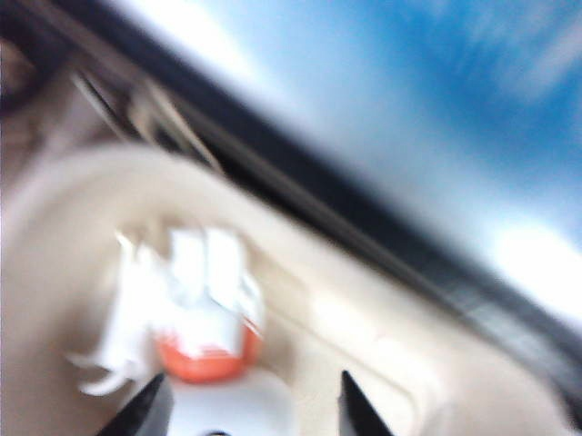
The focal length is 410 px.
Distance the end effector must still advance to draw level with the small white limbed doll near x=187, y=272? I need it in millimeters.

about 54 millimeters

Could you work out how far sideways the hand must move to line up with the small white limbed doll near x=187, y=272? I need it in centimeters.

3.2 centimeters left

